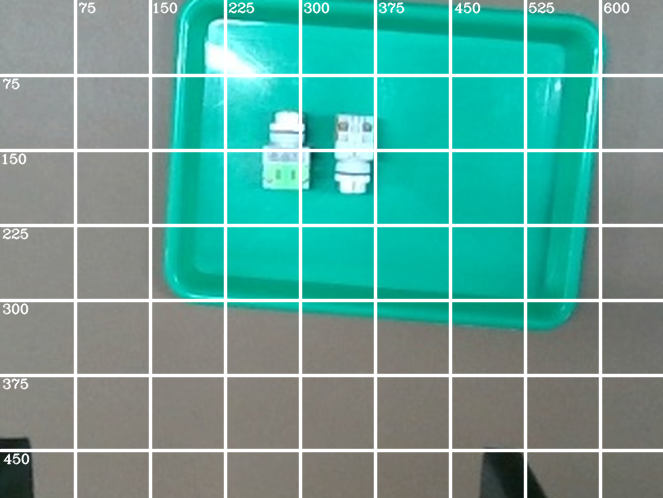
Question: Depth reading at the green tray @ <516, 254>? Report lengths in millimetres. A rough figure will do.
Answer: roughly 648 millimetres

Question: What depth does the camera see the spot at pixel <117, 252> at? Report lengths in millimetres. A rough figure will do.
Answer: roughly 644 millimetres

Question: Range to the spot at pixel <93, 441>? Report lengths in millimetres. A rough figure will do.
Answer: roughly 674 millimetres

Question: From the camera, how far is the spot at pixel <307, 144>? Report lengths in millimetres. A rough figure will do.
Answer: roughly 630 millimetres

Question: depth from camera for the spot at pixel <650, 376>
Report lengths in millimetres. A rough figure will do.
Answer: roughly 670 millimetres

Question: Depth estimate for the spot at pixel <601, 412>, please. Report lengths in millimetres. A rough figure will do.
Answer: roughly 675 millimetres

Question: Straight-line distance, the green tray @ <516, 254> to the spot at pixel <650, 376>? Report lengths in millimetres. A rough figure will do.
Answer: roughly 160 millimetres

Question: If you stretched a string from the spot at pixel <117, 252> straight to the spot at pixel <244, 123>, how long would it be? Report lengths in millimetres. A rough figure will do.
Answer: roughly 155 millimetres

